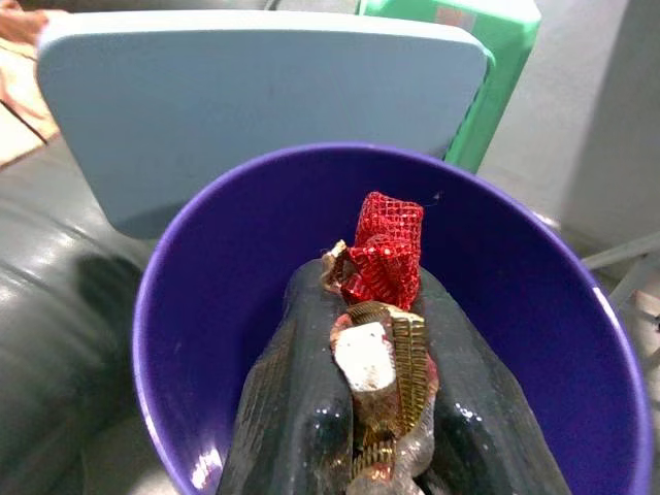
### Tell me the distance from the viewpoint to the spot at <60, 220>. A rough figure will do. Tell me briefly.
40cm, roughly.

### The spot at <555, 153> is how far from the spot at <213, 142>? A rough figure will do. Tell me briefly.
Close to 91cm.

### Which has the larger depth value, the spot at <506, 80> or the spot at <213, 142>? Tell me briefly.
Probably the spot at <506, 80>.

